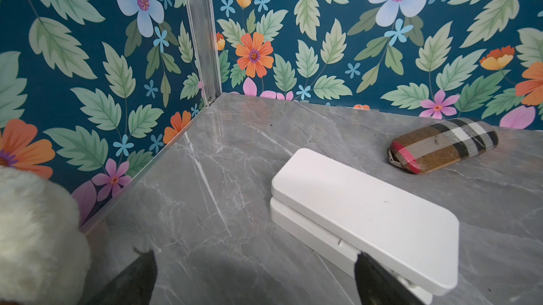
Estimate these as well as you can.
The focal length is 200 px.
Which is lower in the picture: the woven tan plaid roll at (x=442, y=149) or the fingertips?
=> The fingertips.
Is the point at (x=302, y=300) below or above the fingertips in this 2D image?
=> Below.
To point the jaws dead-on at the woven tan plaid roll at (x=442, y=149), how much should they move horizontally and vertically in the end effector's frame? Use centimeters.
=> Right: 23.8cm; down: 3.0cm.
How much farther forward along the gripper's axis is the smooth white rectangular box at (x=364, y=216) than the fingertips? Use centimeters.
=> 6.1cm.
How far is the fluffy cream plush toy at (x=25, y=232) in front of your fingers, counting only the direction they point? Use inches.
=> 0.8in.
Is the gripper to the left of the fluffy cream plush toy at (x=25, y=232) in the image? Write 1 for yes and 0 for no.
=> 0
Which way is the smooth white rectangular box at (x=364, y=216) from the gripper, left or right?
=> Right.
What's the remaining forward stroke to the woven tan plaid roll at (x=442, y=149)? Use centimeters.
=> 17.0cm.
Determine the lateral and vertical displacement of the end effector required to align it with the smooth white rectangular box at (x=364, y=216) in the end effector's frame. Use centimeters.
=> Right: 8.7cm; down: 3.3cm.
